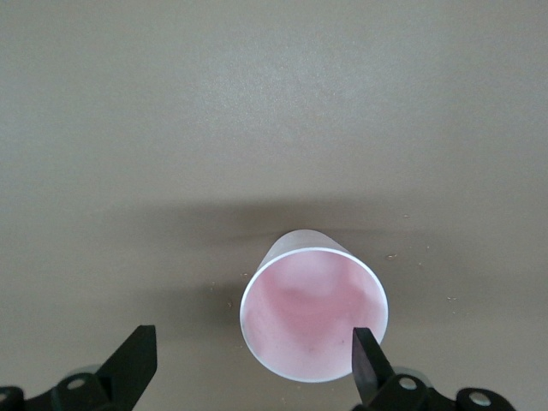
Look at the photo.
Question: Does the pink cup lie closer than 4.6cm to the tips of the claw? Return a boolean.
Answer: False

